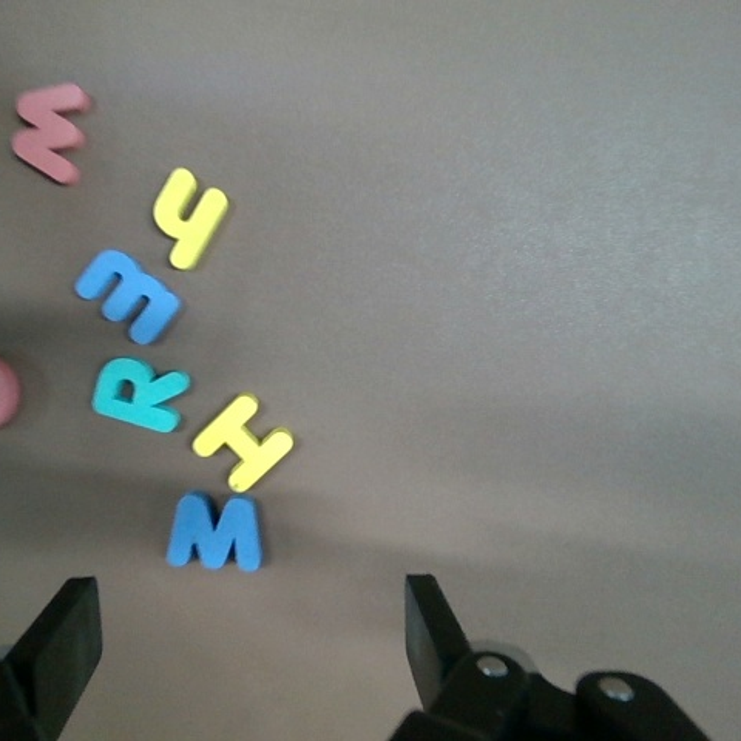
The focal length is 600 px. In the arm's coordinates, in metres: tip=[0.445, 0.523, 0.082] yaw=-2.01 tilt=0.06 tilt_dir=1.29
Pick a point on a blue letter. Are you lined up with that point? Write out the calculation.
Blue letter: pixel (198, 533)
Where the gripper would land: (276, 491)
Gap right in the picture ≈ -0.032 m
Gap up in the picture ≈ -0.015 m
Picture right, in the arm's axes = (cos(yaw), sin(yaw)) = (cos(-2.01), sin(-2.01)) = (-0.425, -0.905)
Picture up, in the arm's axes = (-sin(yaw), cos(yaw)) = (0.905, -0.425)
Move = gap right × picture right + gap up × picture up = -0.032 × (-0.425, -0.905) + (-0.015) × (0.905, -0.425) = (0.000, 0.035) m
Target = tip + move = (0.445, 0.523) + (0.000, 0.035) = (0.445, 0.558) m
Distance to move = √(0.000² + 0.035²) = 0.035 m
Lined up (within 0.02 m)? 0.035 ≥ 0.02, so no
